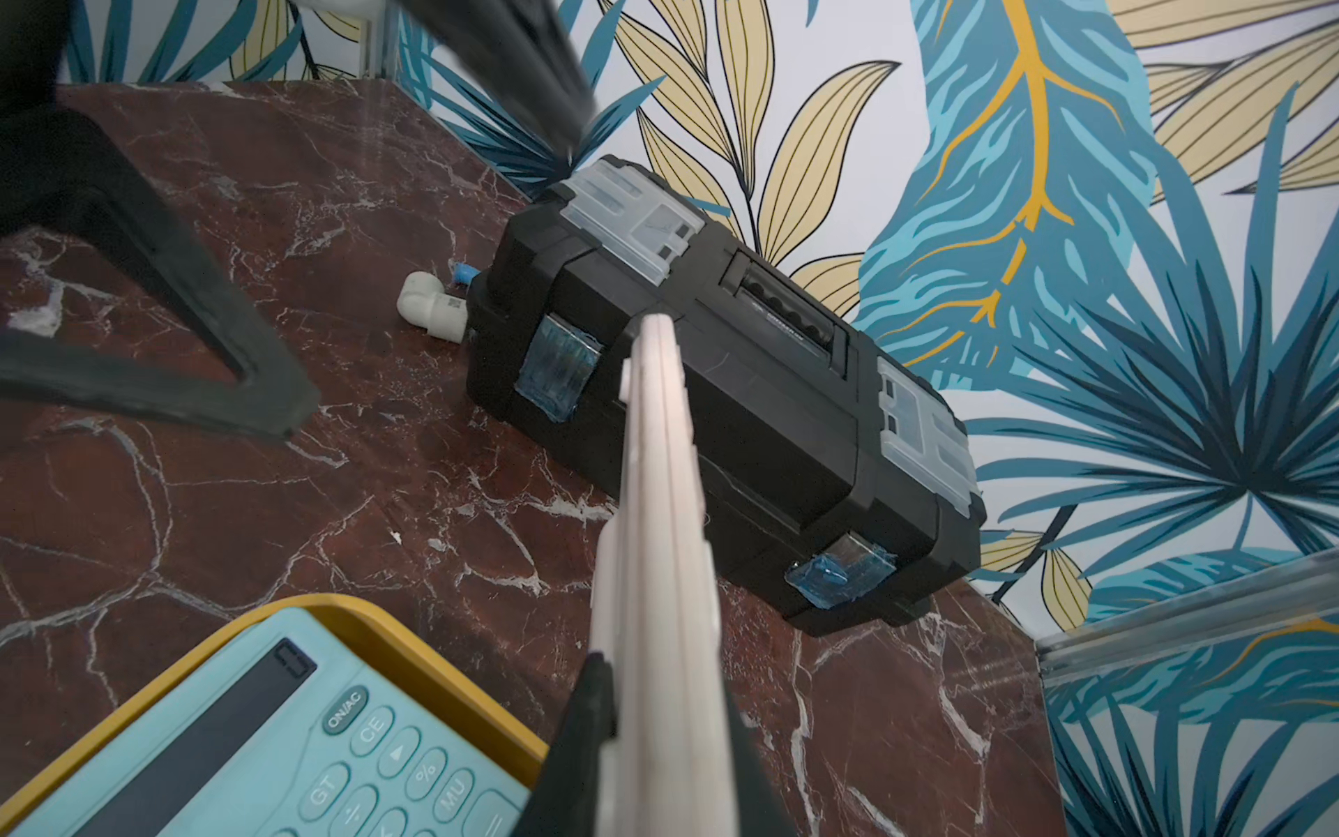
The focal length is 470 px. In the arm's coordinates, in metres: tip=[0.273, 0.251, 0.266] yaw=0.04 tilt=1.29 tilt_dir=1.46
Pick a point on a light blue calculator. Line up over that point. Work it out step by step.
Light blue calculator: at (286, 745)
Spot straight below the gripper: (483, 800)
Offset right in the picture ≈ -0.079 m
Offset up in the picture ≈ 0.011 m
Picture right, in the arm's axes = (cos(yaw), sin(yaw)) = (cos(0.04), sin(0.04)) = (0.999, 0.040)
Picture up, in the arm's axes = (-sin(yaw), cos(yaw)) = (-0.040, 0.999)
Move = offset right * picture right + offset up * picture up = -0.079 * (0.999, 0.040) + 0.011 * (-0.040, 0.999) = (-0.079, 0.008) m
Goal = tip + move = (0.273, 0.251) + (-0.079, 0.008) = (0.194, 0.259) m
Length of the move = sqrt((-0.079)^2 + 0.008^2) = 0.079 m
Already lined up (within 0.02 m)? 0.079 >= 0.02, so no
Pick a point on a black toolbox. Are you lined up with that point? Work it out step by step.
Black toolbox: at (839, 475)
Spot straight below the gripper: (483, 800)
Offset right in the picture ≈ 0.177 m
Offset up in the picture ≈ 0.165 m
Picture right, in the arm's axes = (cos(yaw), sin(yaw)) = (cos(0.04), sin(0.04)) = (0.999, 0.040)
Picture up, in the arm's axes = (-sin(yaw), cos(yaw)) = (-0.040, 0.999)
Move = offset right * picture right + offset up * picture up = 0.177 * (0.999, 0.040) + 0.165 * (-0.040, 0.999) = (0.170, 0.172) m
Goal = tip + move = (0.273, 0.251) + (0.170, 0.172) = (0.443, 0.423) m
Length of the move = sqrt(0.170^2 + 0.172^2) = 0.242 m
Lined up (within 0.02 m)? 0.242 >= 0.02, so no
